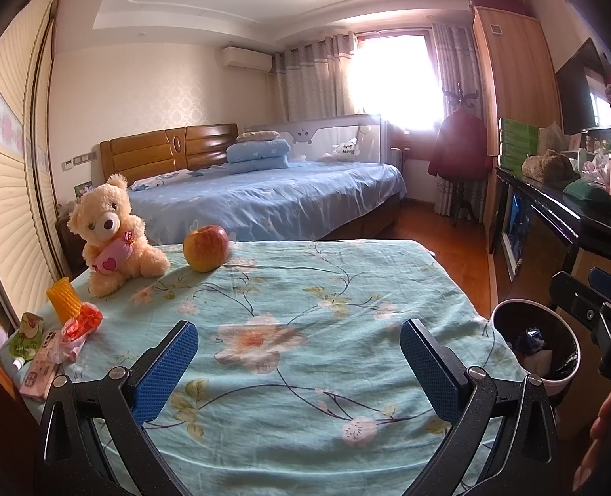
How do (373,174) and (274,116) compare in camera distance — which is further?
(274,116)

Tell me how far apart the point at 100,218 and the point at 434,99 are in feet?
9.466

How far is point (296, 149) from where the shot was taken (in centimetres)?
252.7

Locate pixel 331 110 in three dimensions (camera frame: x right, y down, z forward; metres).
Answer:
(0.341, -1.736, 2.740)

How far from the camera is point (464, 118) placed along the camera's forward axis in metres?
1.655

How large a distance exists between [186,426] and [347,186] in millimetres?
1182

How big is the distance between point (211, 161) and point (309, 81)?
5.572 feet

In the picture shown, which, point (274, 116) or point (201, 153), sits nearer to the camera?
point (201, 153)

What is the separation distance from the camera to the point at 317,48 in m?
2.455

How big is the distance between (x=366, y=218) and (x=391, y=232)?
568mm

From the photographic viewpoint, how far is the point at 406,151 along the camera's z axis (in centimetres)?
249.9

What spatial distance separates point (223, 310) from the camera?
1.087ft

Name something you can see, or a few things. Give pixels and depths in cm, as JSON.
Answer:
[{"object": "apple", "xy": [205, 248], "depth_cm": 41.2}, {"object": "floral cloth", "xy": [309, 308], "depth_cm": 33.0}, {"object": "bed", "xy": [270, 198], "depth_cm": 83.4}, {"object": "teddy bear", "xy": [111, 237], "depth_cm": 33.8}]

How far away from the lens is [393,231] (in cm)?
191.2

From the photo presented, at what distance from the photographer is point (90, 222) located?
0.304 metres

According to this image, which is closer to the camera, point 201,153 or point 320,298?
point 320,298

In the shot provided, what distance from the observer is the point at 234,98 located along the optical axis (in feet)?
9.047

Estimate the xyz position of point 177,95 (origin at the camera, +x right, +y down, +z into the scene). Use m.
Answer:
(-1.459, -1.778, 2.131)
